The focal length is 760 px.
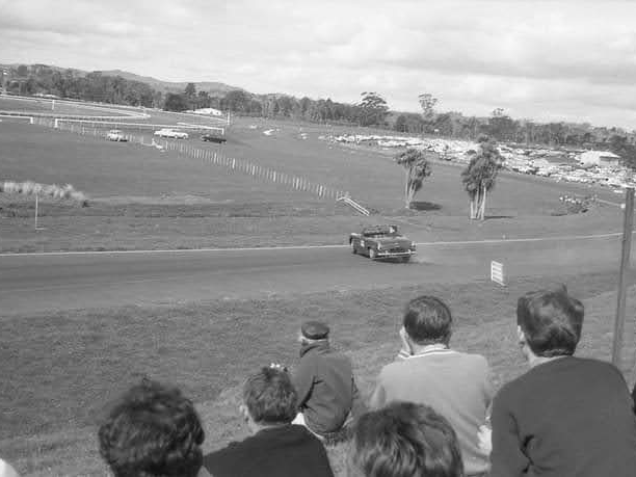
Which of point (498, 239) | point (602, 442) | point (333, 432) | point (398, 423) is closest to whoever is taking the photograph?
point (398, 423)

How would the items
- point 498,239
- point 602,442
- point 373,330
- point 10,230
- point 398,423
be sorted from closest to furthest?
point 398,423, point 602,442, point 373,330, point 10,230, point 498,239

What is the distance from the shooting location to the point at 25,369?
16374 mm

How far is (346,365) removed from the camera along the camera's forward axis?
6797mm

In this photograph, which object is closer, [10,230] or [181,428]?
[181,428]

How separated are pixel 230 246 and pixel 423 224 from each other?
18140 mm

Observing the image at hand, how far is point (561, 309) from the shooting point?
12.5 ft

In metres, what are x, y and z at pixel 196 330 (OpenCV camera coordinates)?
(-3.12, 2.38, 19.74)

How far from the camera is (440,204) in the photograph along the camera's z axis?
64539 mm

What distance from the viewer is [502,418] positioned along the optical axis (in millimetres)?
3622

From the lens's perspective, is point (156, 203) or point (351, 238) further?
point (156, 203)

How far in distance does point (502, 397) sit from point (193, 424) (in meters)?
1.50

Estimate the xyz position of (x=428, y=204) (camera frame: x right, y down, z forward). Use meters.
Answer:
(9.24, -2.86, 63.53)

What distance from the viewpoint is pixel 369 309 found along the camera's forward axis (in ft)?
76.2

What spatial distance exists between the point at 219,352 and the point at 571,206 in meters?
54.5

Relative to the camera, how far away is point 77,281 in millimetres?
23903

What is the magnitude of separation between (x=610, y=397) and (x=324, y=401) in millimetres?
3500

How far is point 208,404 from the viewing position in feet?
50.0

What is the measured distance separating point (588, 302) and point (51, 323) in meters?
16.1

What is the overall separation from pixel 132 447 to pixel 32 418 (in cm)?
1286

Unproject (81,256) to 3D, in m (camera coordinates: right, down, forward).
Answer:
(-8.63, 0.65, 28.07)

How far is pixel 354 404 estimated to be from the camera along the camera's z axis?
6.87 meters

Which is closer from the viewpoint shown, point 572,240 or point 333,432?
point 333,432
